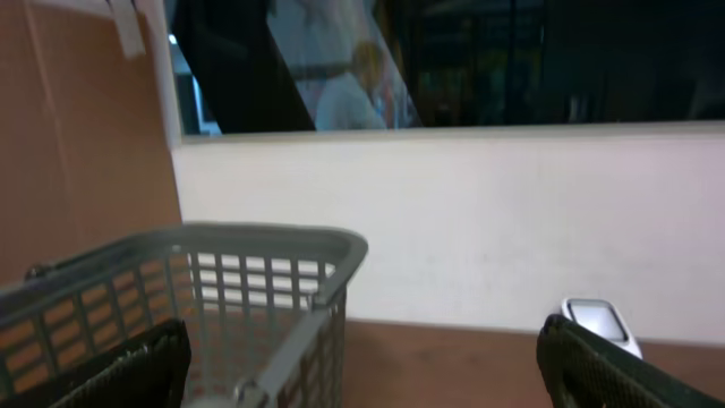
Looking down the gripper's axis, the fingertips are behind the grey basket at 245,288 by 29.4 cm.
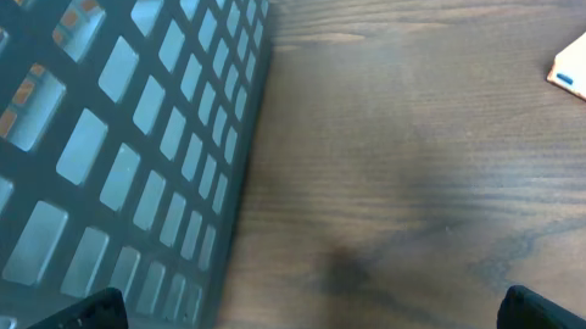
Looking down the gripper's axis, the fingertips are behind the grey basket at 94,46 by 6.8 cm.
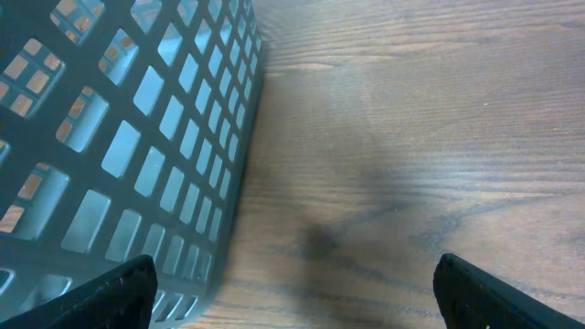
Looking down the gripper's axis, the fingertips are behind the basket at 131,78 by 6.8 cm.
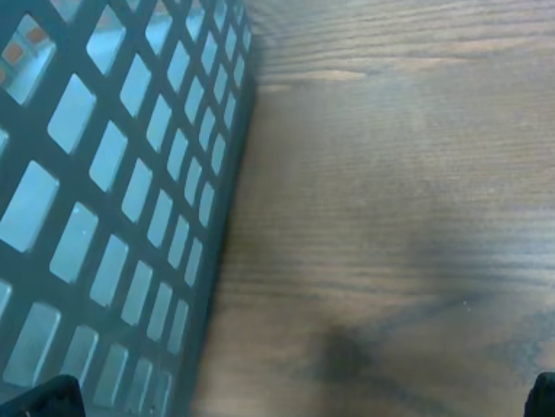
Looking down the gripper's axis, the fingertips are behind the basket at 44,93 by 7.0 cm.
